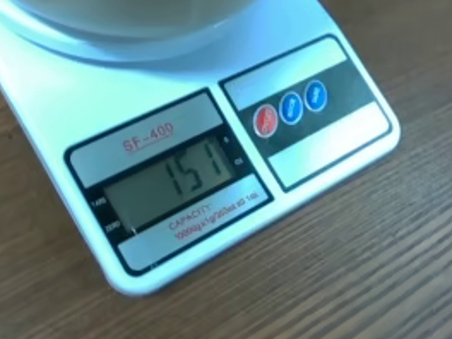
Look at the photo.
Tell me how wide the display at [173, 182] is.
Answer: 0.8 inches
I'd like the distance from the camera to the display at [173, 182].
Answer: 8.7 inches
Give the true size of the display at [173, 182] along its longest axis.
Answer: 2.0 inches
